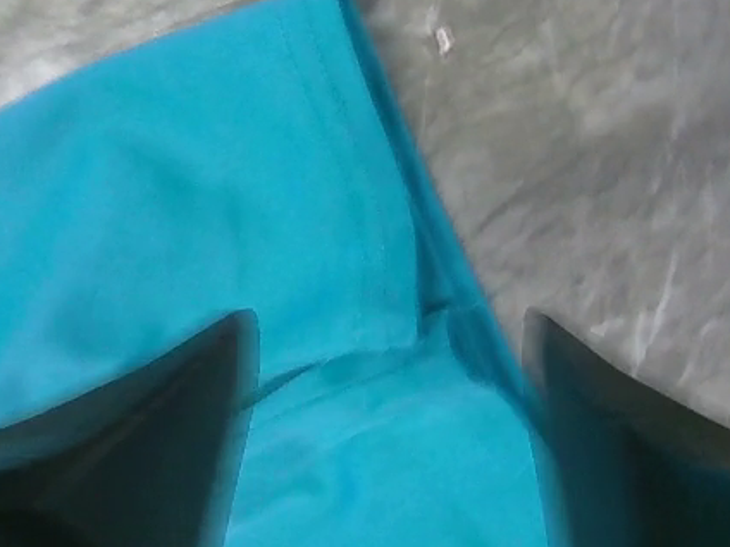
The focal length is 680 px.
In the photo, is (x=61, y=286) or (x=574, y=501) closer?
(x=574, y=501)

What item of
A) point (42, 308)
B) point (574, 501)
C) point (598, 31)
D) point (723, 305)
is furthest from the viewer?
point (42, 308)

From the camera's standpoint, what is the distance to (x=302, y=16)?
19.9cm

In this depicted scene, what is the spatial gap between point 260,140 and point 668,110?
12.6 cm

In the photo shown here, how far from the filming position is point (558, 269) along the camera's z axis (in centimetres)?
21.7

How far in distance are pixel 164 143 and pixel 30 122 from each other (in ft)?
0.14

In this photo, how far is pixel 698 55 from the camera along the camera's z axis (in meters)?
0.19

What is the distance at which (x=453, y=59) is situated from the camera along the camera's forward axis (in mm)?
201

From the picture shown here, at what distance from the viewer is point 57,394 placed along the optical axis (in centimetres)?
24.6

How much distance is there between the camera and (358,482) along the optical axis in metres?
0.24

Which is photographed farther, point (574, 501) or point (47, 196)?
point (47, 196)

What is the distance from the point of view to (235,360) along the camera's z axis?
13.6cm

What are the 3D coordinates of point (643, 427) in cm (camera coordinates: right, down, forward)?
(3.4, 1.9, 8.2)

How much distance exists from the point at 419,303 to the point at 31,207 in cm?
13.1

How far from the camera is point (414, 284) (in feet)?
0.71

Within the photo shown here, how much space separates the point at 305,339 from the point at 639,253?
113 millimetres

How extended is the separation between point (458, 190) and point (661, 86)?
0.07 metres

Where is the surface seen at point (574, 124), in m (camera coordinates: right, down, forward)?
(0.065, -0.046, 0.203)

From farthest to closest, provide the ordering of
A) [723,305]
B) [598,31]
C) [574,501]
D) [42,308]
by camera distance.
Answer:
[42,308]
[723,305]
[598,31]
[574,501]

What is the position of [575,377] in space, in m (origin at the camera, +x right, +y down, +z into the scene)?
(0.033, 0.016, 0.103)

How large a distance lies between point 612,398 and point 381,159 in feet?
0.43

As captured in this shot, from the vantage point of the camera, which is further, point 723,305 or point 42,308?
point 42,308

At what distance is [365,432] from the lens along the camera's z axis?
233 mm
